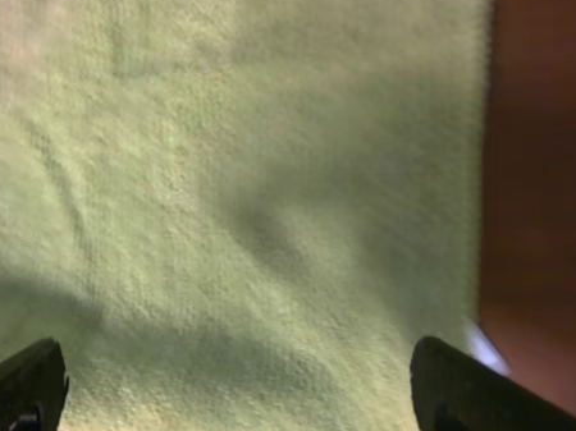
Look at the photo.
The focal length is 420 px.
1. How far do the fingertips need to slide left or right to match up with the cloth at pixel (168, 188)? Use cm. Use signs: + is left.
2.3
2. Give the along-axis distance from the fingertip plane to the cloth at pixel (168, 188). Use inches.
2.7
